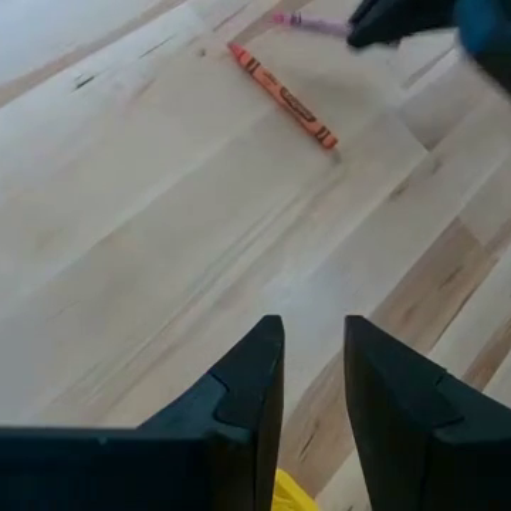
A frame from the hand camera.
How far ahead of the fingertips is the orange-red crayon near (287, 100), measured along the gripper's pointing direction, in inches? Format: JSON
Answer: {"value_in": 8.4}
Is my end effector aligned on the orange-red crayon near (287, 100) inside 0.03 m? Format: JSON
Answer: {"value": false}
